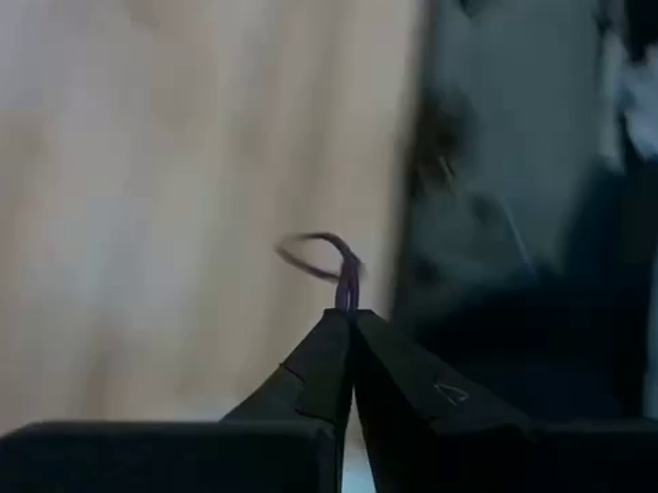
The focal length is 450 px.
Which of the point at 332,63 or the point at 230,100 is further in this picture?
the point at 332,63

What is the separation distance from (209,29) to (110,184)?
0.415 feet

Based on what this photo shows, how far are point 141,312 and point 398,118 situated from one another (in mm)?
244

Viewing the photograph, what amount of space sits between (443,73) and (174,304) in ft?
0.965

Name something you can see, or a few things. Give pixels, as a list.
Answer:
- dark rubber band [322, 255]

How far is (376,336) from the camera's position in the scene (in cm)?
8.9

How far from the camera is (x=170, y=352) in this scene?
248 millimetres

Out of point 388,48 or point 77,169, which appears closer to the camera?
point 77,169

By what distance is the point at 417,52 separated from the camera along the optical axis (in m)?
0.385

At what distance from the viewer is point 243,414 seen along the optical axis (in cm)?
6.0

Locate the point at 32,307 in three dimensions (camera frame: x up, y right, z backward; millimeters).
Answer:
(-31, -152, -218)

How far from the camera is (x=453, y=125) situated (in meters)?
0.380

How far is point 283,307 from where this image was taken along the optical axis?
287 millimetres

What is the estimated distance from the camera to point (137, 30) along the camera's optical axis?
0.268m

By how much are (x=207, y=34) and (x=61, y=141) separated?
11.9 centimetres

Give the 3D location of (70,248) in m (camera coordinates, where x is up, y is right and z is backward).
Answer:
(-0.001, -0.139, -0.232)

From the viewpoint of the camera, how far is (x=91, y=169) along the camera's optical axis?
9.56 inches
